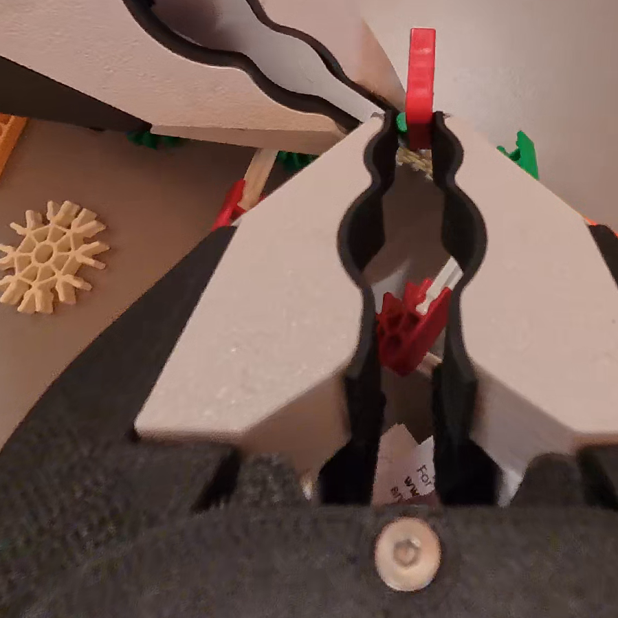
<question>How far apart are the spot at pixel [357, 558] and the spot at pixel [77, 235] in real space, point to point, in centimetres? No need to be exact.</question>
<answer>Around 18 cm.</answer>
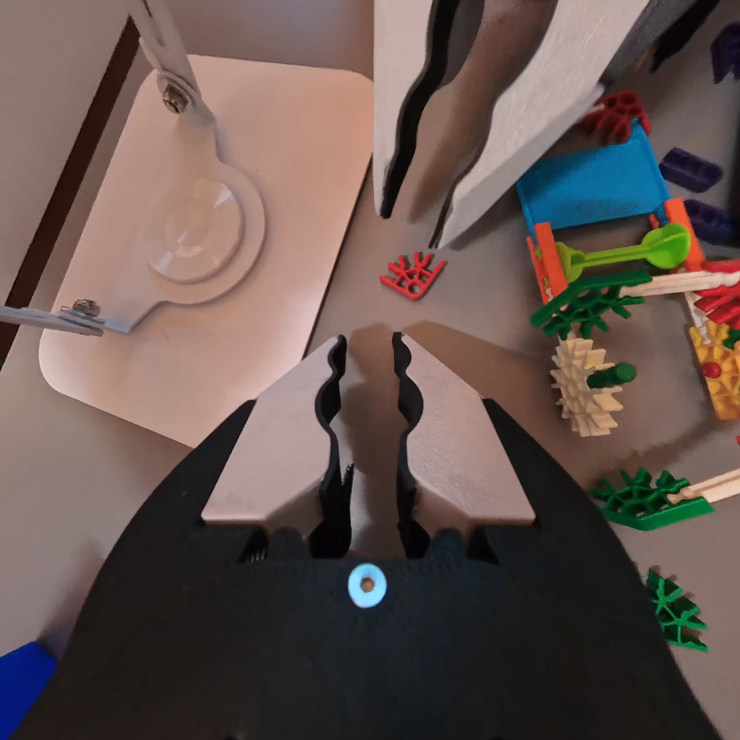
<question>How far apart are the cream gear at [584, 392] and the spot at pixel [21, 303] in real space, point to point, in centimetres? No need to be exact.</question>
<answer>Around 33 cm.</answer>
